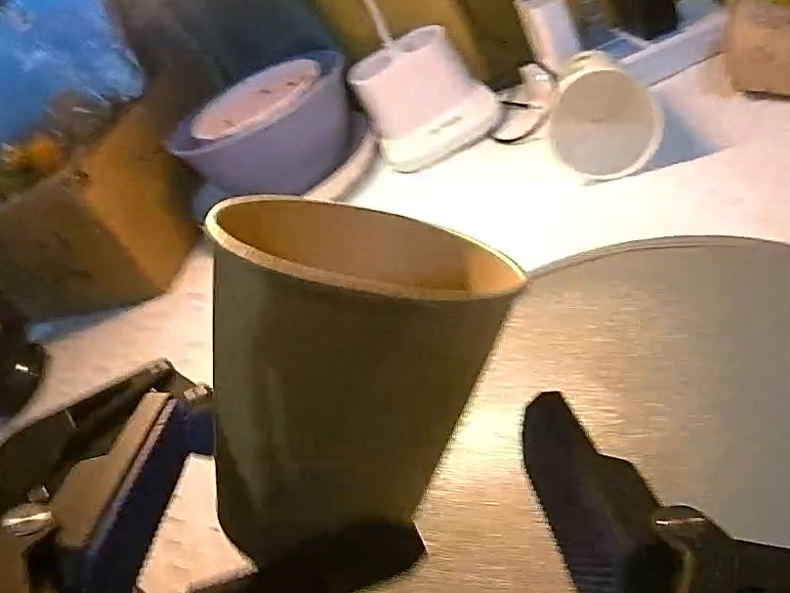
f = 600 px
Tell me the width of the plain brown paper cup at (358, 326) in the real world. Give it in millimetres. 55 mm
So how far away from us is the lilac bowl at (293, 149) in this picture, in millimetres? 467 mm
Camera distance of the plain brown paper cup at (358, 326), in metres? 0.101 m
